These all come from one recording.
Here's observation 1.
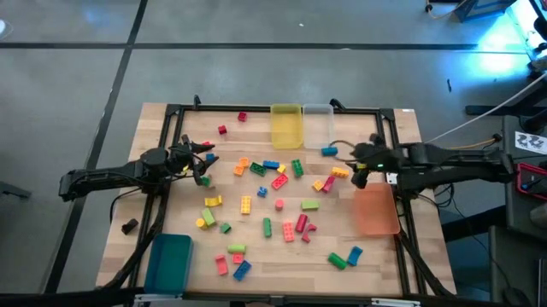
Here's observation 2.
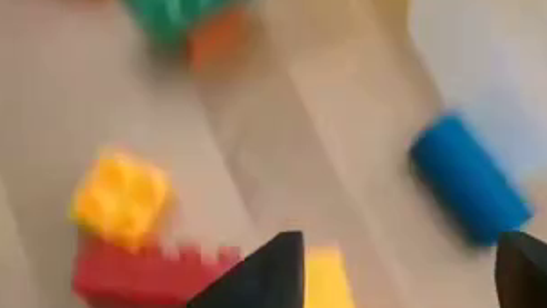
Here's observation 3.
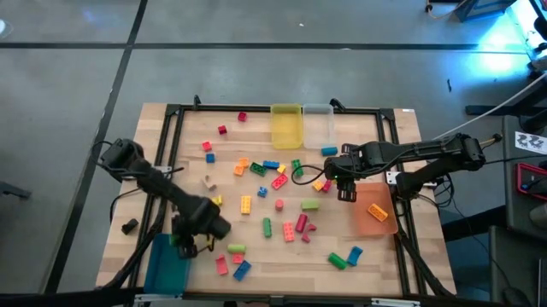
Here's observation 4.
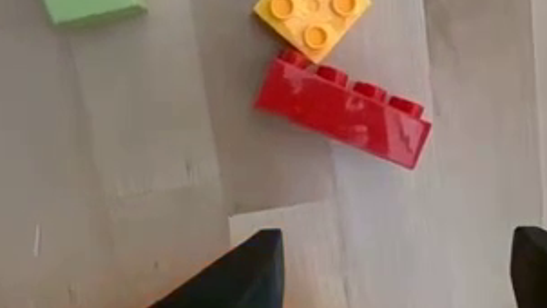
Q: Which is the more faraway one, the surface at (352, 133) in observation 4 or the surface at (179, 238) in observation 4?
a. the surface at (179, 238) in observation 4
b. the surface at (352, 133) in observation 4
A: a.
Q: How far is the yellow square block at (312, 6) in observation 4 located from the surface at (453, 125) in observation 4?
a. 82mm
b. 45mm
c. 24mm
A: a.
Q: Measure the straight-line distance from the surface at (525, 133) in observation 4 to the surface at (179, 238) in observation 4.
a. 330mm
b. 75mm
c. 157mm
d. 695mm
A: c.
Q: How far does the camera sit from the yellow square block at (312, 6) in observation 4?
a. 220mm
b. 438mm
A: a.
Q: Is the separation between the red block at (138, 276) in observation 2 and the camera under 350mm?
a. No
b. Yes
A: b.
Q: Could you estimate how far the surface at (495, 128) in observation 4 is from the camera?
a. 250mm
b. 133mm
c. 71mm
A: a.
